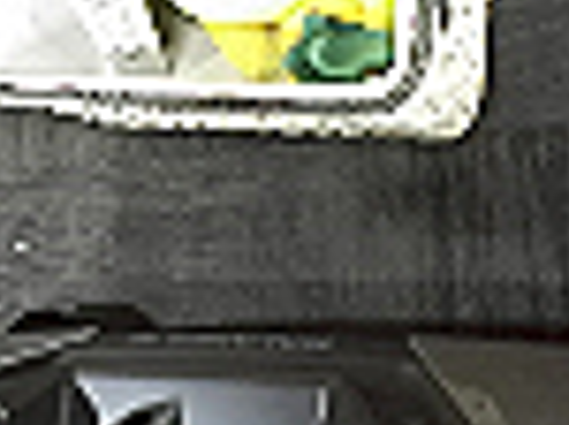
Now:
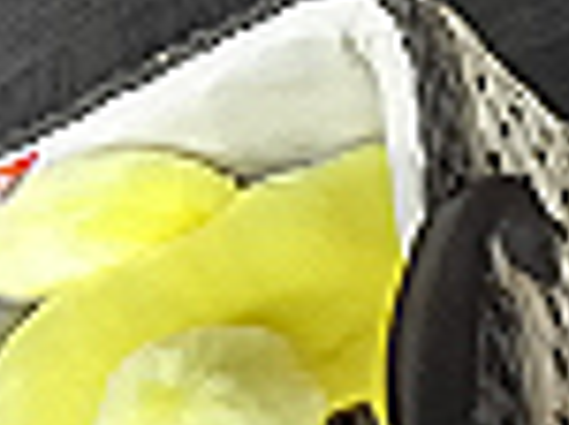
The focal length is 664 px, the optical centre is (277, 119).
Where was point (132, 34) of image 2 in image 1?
out of view
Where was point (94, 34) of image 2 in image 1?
out of view
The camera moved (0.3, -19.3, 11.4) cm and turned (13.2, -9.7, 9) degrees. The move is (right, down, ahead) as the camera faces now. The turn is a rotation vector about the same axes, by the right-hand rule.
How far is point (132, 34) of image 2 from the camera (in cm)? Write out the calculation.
Same point in image 1: out of view, so can't triangulate
Estimated depth ~ 79.5 cm
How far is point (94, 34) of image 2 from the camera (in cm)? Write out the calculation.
Same point in image 1: out of view, so can't triangulate
Estimated depth ~ 84.2 cm
